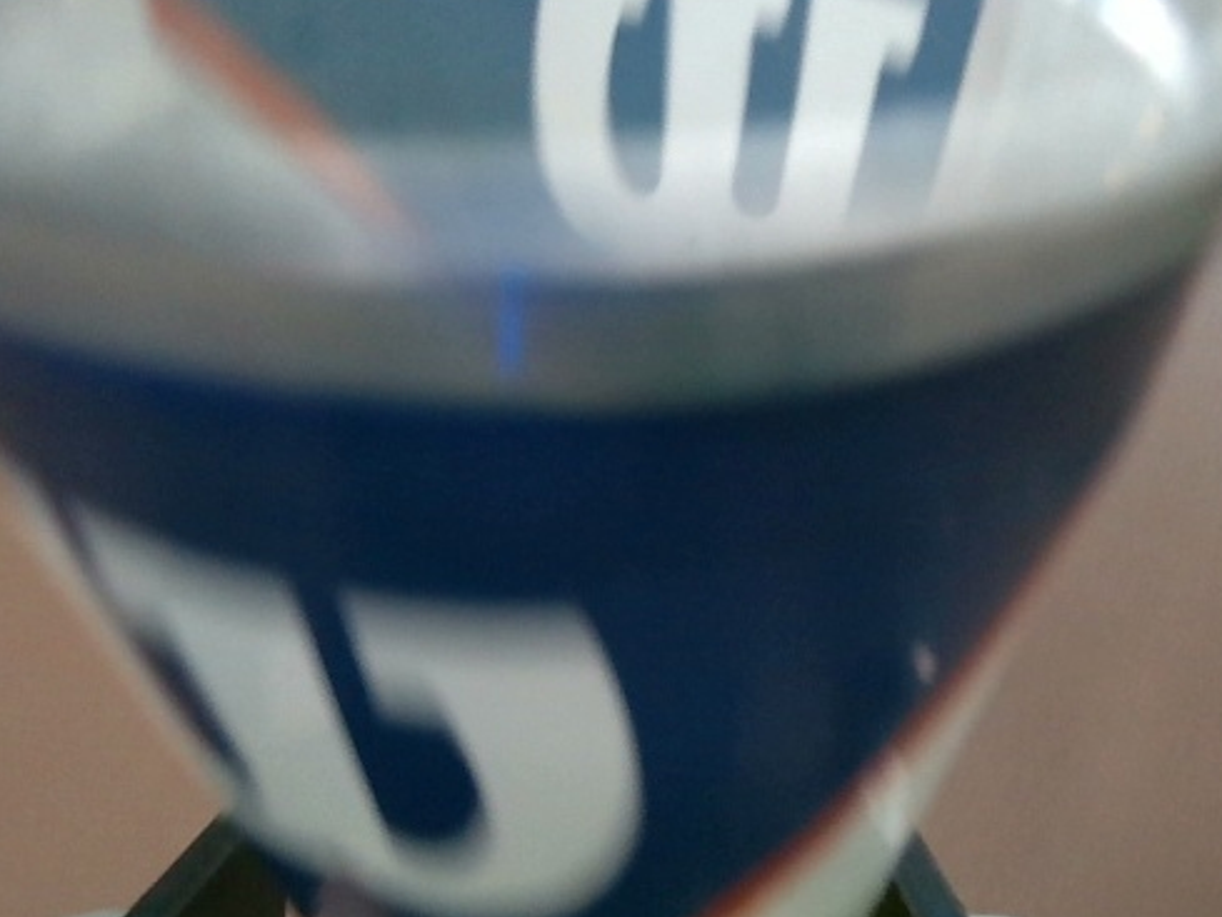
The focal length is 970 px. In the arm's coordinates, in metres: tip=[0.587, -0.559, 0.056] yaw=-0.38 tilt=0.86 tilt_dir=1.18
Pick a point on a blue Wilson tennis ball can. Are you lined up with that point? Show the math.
Blue Wilson tennis ball can: pixel (561, 333)
Going straight down, the gripper lands at: (566, 859)
Gap right in the image ≈ -0.006 m
Gap up in the image ≈ 0.127 m
Image right, in the arm's axes = (cos(yaw), sin(yaw)) = (cos(-0.38), sin(-0.38)) = (0.929, -0.371)
Image up, in the arm's axes = (-sin(yaw), cos(yaw)) = (0.371, 0.929)
Move = gap right × image right + gap up × image up = -0.006 × (0.929, -0.371) + 0.127 × (0.371, 0.929) = (0.042, 0.120) m
Goal = tip + move = (0.587, -0.559) + (0.042, 0.120) = (0.629, -0.439) m
Distance to move = √(0.042² + 0.120²) = 0.127 m
Lined up (within 0.02 m)? 0.127 ≥ 0.02, so no
